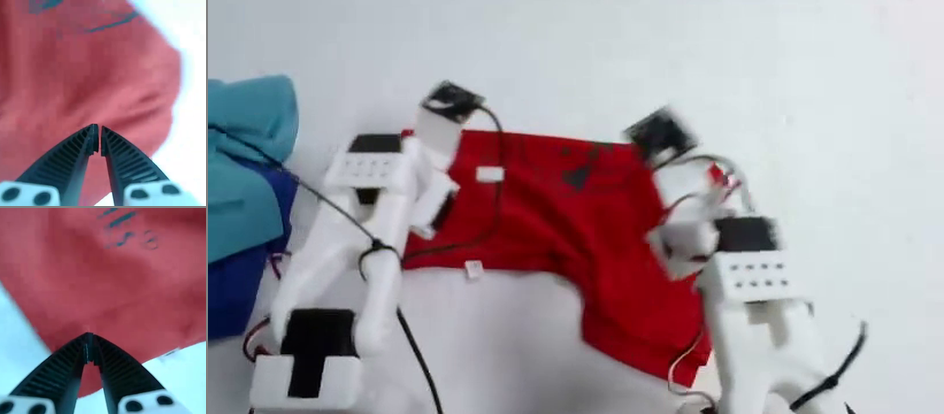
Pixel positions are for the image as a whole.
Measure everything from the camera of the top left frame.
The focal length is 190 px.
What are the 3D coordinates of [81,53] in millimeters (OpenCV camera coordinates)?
(-20, -45, 178)

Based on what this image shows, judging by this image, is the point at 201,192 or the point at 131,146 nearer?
the point at 131,146

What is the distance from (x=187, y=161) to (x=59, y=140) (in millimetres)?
133

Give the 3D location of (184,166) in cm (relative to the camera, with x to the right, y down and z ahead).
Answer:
(8.5, 6.6, 20.1)

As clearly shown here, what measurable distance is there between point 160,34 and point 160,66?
1.22 inches

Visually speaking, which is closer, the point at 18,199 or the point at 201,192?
the point at 18,199

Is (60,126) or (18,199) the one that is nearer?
(18,199)

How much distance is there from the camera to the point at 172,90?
0.631 feet

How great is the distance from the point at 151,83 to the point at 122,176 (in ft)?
0.395

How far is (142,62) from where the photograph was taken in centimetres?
18.5

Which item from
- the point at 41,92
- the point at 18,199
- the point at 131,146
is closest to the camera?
the point at 18,199

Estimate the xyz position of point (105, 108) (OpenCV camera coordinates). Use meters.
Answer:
(0.003, 0.005, 0.182)

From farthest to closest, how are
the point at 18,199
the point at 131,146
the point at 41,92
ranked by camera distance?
the point at 41,92 > the point at 131,146 > the point at 18,199

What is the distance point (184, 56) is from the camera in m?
0.191

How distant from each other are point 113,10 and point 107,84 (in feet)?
0.221

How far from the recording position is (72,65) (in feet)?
0.583

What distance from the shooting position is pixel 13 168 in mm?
178

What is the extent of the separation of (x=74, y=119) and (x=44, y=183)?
0.099 metres

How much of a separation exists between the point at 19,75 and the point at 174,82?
0.145 meters

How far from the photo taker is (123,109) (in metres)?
0.186

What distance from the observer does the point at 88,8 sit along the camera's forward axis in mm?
175

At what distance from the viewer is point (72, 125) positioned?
0.593 ft

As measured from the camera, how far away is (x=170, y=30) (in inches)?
7.35
